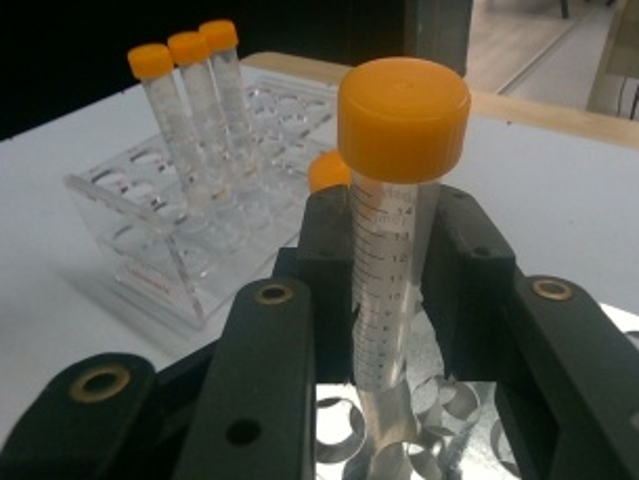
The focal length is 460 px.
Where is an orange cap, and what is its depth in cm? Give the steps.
Location: (405, 97)
Opposite edges: (338, 112), (464, 128)
Size in pixels = √((464 - 338)² + (128 - 112)²) = 127 px
True size ≈ 1.8 cm
Depth = focal length · true size / size in pixels = 460 · 1.8 / 127 = 6.5 cm
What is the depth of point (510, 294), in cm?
7.6
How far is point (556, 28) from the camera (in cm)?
289.1
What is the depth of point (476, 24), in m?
2.999
